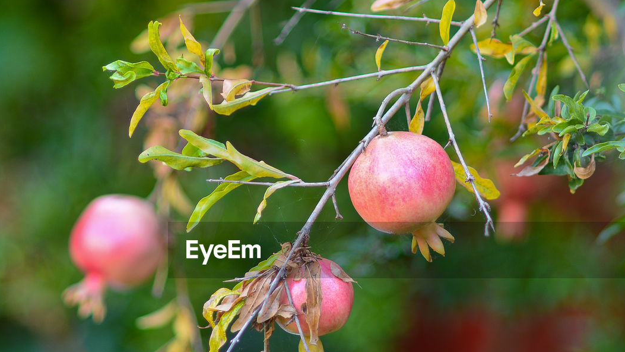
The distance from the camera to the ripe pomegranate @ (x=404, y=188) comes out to 50.7cm.
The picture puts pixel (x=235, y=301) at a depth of 51.4cm.
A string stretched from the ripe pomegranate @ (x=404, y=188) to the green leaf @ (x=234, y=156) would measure 11.6cm.
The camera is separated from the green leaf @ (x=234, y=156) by 51.7cm.
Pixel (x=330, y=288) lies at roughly 53.6cm from the camera.
